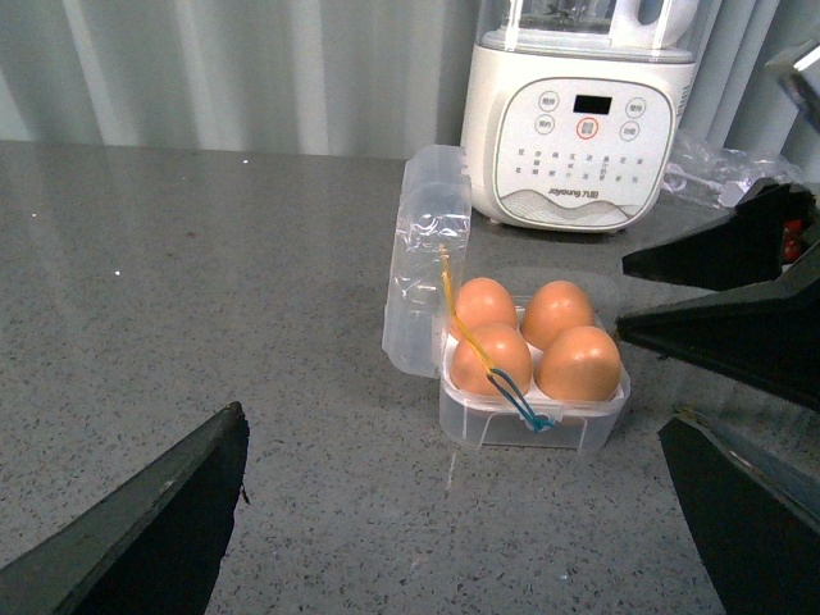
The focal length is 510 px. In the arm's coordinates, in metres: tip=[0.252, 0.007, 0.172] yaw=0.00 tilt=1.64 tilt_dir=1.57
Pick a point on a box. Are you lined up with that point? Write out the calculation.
Box: at (497, 424)
Going straight down, the gripper lands: below the image
Error right in the image ≈ 0.040 m
Error up in the image ≈ 0.133 m
Image right, in the arm's axes = (cos(yaw), sin(yaw)) = (cos(0.00), sin(0.00)) = (1.000, 0.000)
Image up, in the arm's axes = (-sin(yaw), cos(yaw)) = (0.000, 1.000)
Move = error right × image right + error up × image up = 0.040 × (1.000, 0.000) + 0.133 × (0.000, 1.000) = (0.040, 0.133) m
New position = tip + move = (0.252, 0.007) + (0.040, 0.133) = (0.292, 0.140) m
Length of the move = √(0.040² + 0.133²) = 0.139 m
Lined up (within 0.02 m)? 0.139 ≥ 0.02, so no
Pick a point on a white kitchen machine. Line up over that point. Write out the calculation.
White kitchen machine: at (583, 128)
Going straight down, the gripper lands: below the image
Error right in the image ≈ 0.144 m
Error up in the image ≈ 0.393 m
Image right, in the arm's axes = (cos(yaw), sin(yaw)) = (cos(0.00), sin(0.00)) = (1.000, 0.000)
Image up, in the arm's axes = (-sin(yaw), cos(yaw)) = (0.000, 1.000)
Move = error right × image right + error up × image up = 0.144 × (1.000, 0.000) + 0.393 × (0.000, 1.000) = (0.144, 0.393) m
New position = tip + move = (0.252, 0.007) + (0.144, 0.393) = (0.396, 0.400) m
Length of the move = √(0.144² + 0.393²) = 0.419 m
Lined up before moving (within 0.02 m)? 0.419 ≥ 0.02, so no
